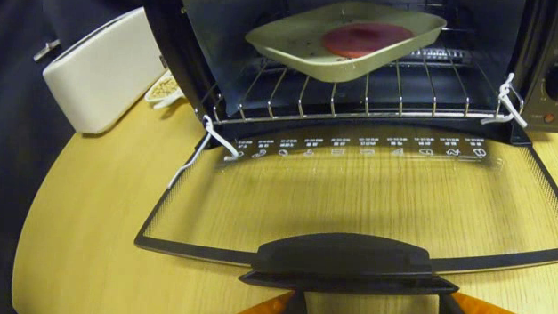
Question: Tell me the distance from the viewpoint to the toaster oven at (395,27). Use inches.
Answer: The distance between the camera and the toaster oven at (395,27) comes out to 8 inches.

Question: Tell me the distance from the viewpoint to the pale cream tray at (347,39). Use inches.
Answer: The distance between the camera and the pale cream tray at (347,39) comes out to 8 inches.

Question: Tell me the distance from the viewpoint to point (436,297). Use inches.
Answer: The distance between the camera and point (436,297) comes out to 5 inches.

Question: Tell me the distance from the viewpoint to point (326,26). Use inches.
Answer: The distance between the camera and point (326,26) comes out to 9 inches.

Question: Tell me the distance from the viewpoint to point (190,283). Use inches.
Answer: The distance between the camera and point (190,283) comes out to 8 inches.

Question: Tell me the distance from the viewpoint to point (192,286). Use inches.
Answer: The distance between the camera and point (192,286) comes out to 8 inches.

